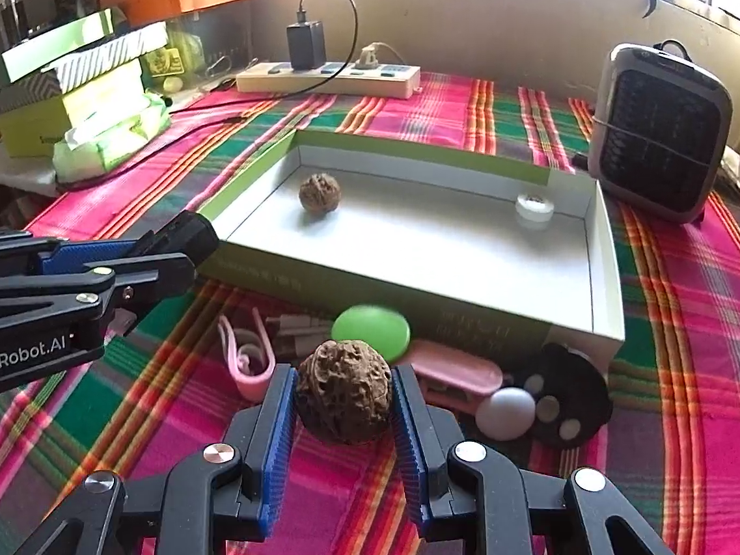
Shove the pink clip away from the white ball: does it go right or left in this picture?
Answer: left
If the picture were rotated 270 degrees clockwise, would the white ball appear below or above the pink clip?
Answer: above
